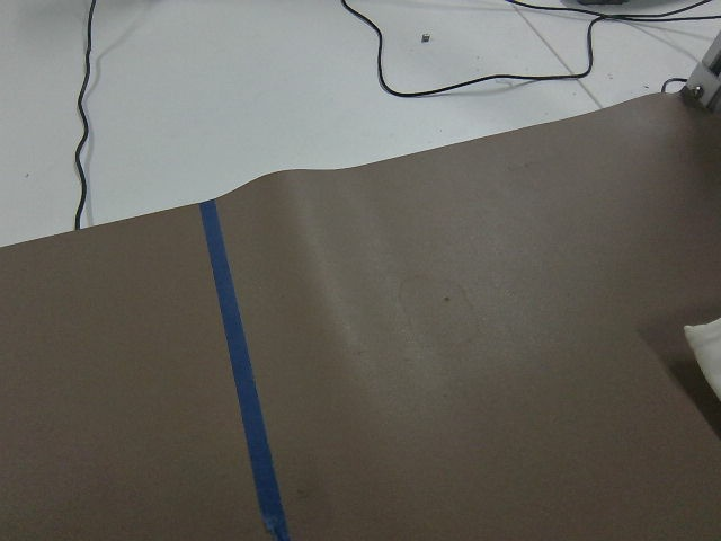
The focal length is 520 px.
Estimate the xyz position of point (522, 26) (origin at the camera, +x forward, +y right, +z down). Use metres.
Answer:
(0.636, 0.196, -0.300)

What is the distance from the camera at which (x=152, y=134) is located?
0.529 metres

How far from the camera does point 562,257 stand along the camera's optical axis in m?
0.321

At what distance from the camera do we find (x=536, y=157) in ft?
1.203

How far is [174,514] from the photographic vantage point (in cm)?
24.0

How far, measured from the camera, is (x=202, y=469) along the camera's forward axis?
0.824 feet

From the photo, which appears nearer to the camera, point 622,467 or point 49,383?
point 622,467

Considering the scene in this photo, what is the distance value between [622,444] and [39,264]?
13.34 inches

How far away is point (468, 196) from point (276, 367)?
0.168 meters

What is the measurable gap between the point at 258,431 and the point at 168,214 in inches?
6.13

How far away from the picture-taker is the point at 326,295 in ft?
0.996

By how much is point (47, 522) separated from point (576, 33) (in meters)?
0.691

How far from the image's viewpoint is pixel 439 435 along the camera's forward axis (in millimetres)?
261

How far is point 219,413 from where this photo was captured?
0.873 ft

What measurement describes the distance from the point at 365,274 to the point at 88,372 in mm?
160

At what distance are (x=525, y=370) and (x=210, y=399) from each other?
6.55 inches

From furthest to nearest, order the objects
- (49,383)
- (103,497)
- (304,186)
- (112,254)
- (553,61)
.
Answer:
(553,61) → (304,186) → (112,254) → (49,383) → (103,497)

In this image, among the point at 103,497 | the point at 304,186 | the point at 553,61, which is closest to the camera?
the point at 103,497

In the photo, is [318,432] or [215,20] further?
[215,20]

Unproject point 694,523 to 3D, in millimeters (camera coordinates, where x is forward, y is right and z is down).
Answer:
(239, 153, 115)

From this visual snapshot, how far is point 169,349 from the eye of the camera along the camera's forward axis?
0.285 metres

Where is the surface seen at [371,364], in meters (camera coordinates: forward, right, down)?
(0.281, 0.005, 0.049)

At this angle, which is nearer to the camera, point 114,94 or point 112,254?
point 112,254
